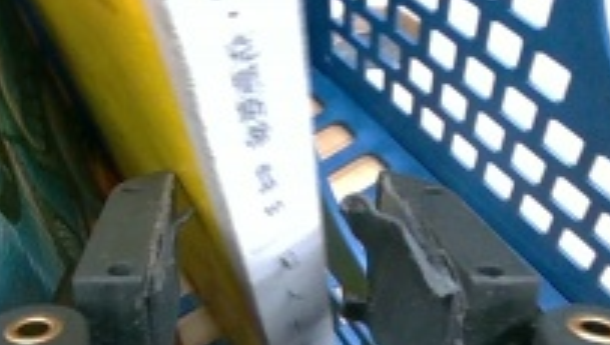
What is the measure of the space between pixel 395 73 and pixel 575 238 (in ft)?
0.301

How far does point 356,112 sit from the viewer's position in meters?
0.300

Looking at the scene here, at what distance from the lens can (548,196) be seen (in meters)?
0.220

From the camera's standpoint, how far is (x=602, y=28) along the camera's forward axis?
0.172m

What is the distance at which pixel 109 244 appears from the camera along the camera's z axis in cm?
8.4

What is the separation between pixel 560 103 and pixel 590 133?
12mm

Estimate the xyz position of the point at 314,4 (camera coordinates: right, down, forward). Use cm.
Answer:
(0.3, -7.2, 29.2)

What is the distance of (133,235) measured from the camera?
3.43 inches

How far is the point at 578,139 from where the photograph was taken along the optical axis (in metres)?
0.196

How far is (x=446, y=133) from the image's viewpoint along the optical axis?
0.829ft

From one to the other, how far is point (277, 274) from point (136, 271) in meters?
0.048

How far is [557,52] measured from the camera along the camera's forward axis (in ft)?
0.616

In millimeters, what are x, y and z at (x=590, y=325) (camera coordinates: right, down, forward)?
(32, 17, 76)

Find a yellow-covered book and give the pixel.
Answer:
(232, 109)

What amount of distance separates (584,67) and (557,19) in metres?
0.014
